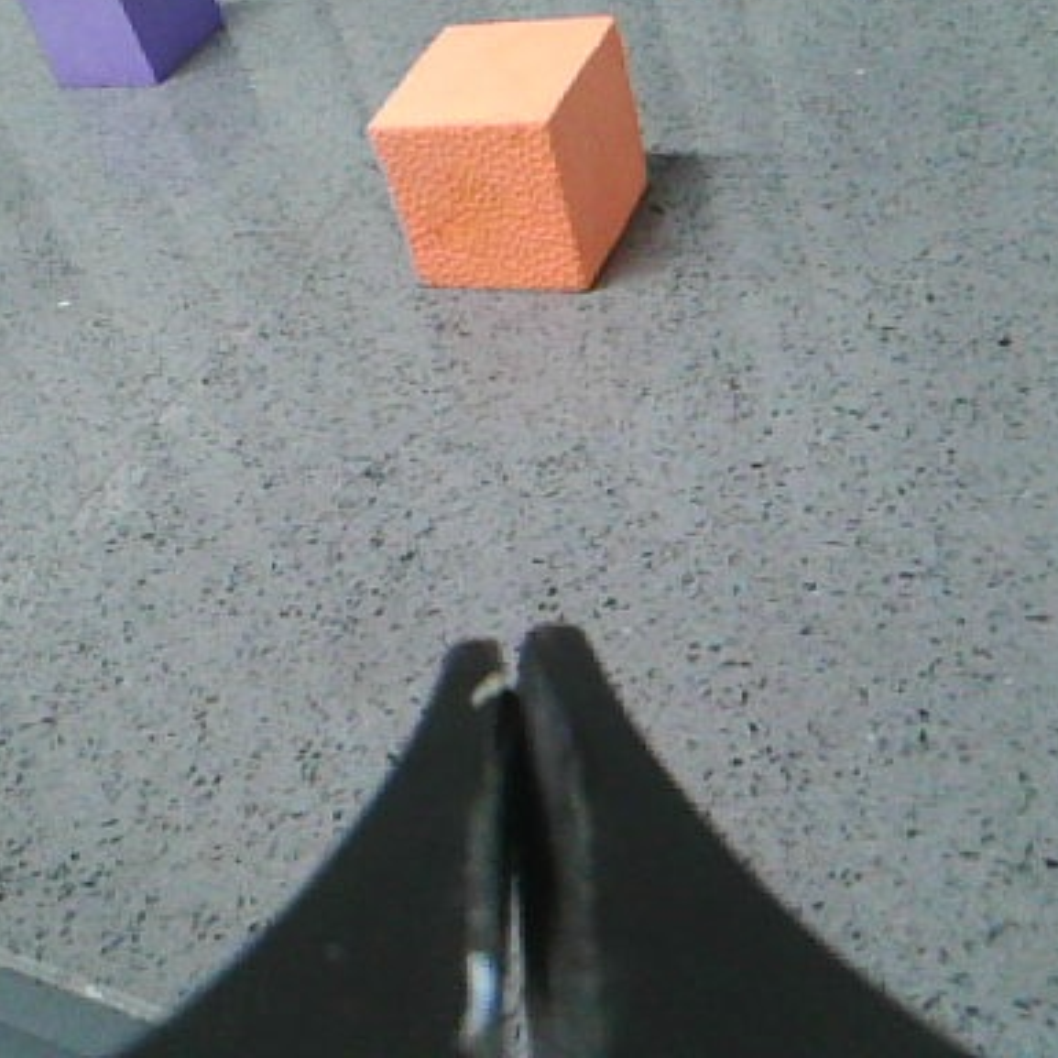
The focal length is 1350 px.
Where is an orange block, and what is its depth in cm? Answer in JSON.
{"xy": [504, 136], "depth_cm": 37.9}
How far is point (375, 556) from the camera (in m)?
0.341
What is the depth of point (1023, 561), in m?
0.292
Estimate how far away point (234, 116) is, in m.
0.558
